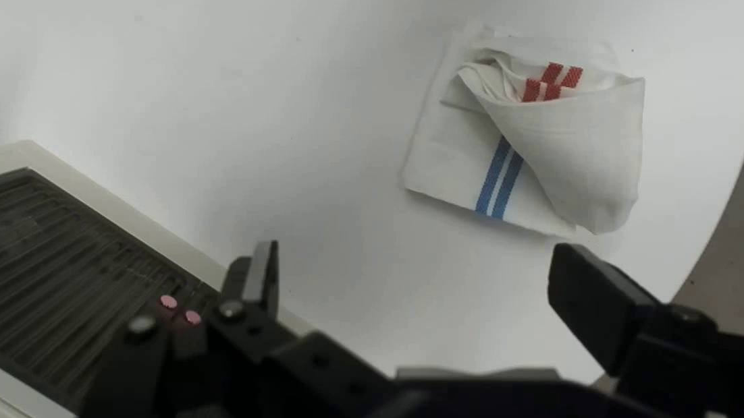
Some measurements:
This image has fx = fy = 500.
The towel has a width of 17.9 centimeters.
